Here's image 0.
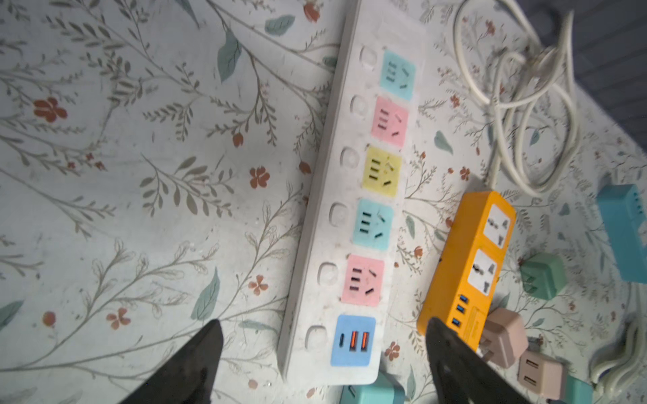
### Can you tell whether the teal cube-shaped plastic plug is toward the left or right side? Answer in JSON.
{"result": "right"}

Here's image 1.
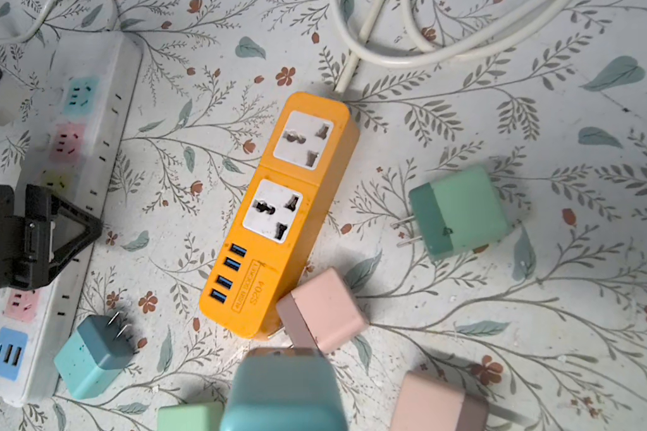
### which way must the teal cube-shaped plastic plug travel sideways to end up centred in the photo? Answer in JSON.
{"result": "left"}

